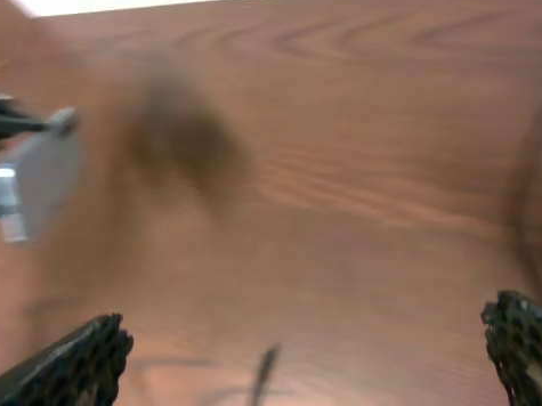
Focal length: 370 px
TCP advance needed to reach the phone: 19.6 cm.
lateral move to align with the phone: Left by 20.4 cm.
